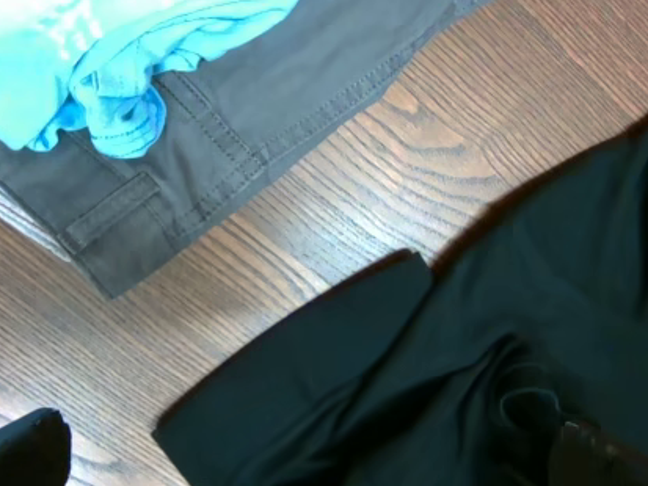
**Question:** From where the camera is, is the spot at (91,181) the more distant one compared to the spot at (391,267)?
**Answer:** No.

**Question:** From where the camera is, is the spot at (344,85) the more distant one compared to the spot at (85,400)?
**Answer:** No.

**Question:** Estimate depth: the spot at (526,201). (Unit: mm)
**Answer:** Approximately 329 millimetres.

